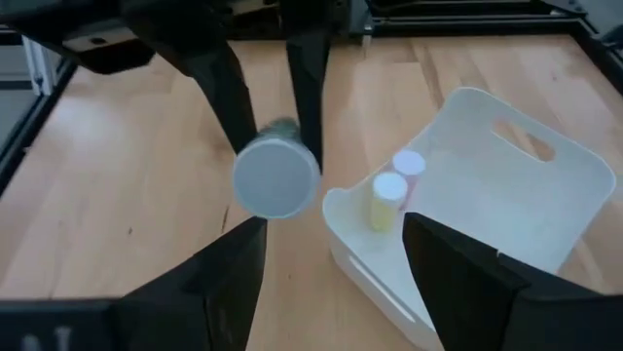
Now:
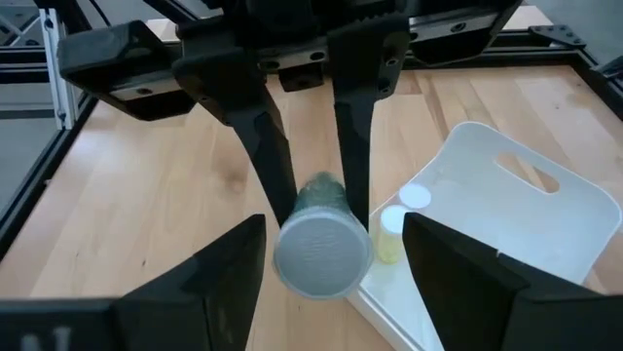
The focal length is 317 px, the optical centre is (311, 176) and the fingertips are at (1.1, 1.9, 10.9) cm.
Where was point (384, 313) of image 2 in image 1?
[377, 279]
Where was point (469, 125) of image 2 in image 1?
[466, 91]
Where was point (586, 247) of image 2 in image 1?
[578, 214]
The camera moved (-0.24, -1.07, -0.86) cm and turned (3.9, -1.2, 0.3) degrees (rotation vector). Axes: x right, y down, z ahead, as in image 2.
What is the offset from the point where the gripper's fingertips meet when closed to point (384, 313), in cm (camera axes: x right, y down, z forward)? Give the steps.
Same point in image 1: (377, 279)
Lens distortion: small, but the point shifts too little to triangulate reliably
Depth ≈ 21.2 cm
Right of the camera = (x - centre x) × depth / focal length = (384 - 311) × 21.2 / 317 = 4.9 cm
Down from the camera = (y - centre y) × depth / focal length = (313 - 176) × 21.2 / 317 = 9.2 cm
Offset = (right, down, depth) - fingertips = (4.9, 9.2, 21.2) - (1.1, 1.9, 10.9) = (3.8, 7.3, 10.3) cm
Between the fingers? no
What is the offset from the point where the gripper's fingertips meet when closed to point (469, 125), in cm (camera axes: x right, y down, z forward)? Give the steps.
Same point in image 1: (466, 91)
Lens distortion: small
With the camera's turn undone = (466, 91) rotated by (-3.9, 1.2, -0.3) degrees = (471, 112)
Disparity in y = 112 - 125 = -13 px
Pixels from centre = 112 - 176 = -64 px
Depth = (focal length × move down - pixels from centre × move ahead) / disparity = (317 × (-1.07) - (-64) × (-0.86)) / (-13) = (-339.19 - 55.04) / (-13) = -394.23 / (-13) = 30.3 cm
Right of the camera = (x - centre x) × depth / focal length = (469 - 311) × 30.3 / 317 = 15.1 cm
Down from the camera = (y - centre y) × depth / focal length = (125 - 176) × 30.3 / 317 = -4.9 cm
Offset = (right, down, depth) - fingertips = (15.1, -4.9, 30.3) - (1.1, 1.9, 10.9) = (14.0, -6.8, 19.4) cm
Between the fingers? no
